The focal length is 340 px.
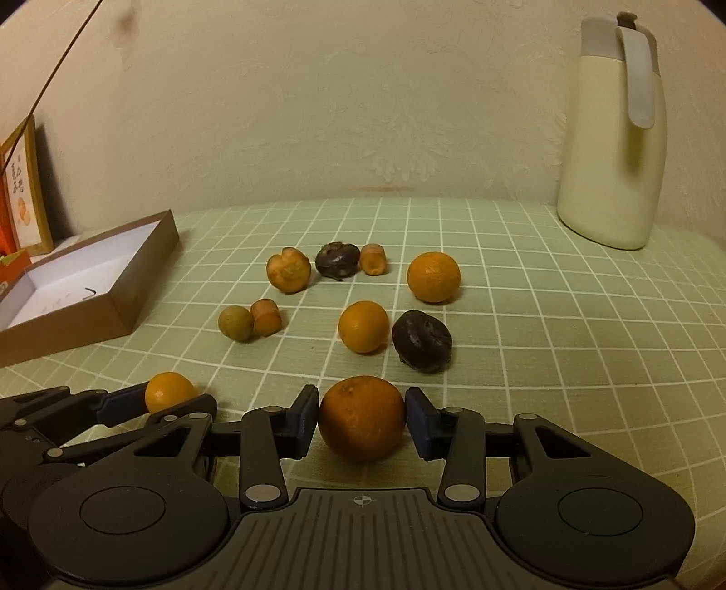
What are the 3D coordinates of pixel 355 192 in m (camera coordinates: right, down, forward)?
(-0.014, -0.172, 0.467)

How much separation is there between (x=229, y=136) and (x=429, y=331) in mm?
437

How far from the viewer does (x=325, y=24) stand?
1.045ft

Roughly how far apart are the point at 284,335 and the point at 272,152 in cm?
33.4

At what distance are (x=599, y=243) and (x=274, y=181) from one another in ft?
1.473

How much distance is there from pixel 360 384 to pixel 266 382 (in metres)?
0.096

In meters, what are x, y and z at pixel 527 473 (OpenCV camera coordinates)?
(0.037, 0.037, 0.064)

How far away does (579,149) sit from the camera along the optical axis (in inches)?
11.24

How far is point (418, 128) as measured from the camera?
1.302ft

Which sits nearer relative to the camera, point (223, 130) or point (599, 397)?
point (599, 397)

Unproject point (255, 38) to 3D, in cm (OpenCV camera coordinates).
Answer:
(-15.2, -37.6, 33.5)

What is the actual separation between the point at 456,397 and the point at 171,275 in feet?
1.047

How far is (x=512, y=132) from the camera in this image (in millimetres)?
373

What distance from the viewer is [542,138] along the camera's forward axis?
0.367 meters

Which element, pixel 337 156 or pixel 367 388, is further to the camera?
pixel 337 156

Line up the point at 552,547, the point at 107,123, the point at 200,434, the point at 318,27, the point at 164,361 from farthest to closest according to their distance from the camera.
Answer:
the point at 107,123 > the point at 318,27 > the point at 164,361 > the point at 200,434 > the point at 552,547

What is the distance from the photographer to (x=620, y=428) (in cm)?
14.7

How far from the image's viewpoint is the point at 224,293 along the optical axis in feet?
0.946

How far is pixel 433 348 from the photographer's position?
0.188 meters

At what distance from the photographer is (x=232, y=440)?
86 mm

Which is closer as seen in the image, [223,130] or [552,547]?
[552,547]

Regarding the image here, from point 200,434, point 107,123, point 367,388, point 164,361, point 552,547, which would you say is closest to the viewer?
point 552,547

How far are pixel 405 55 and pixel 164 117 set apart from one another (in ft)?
1.272
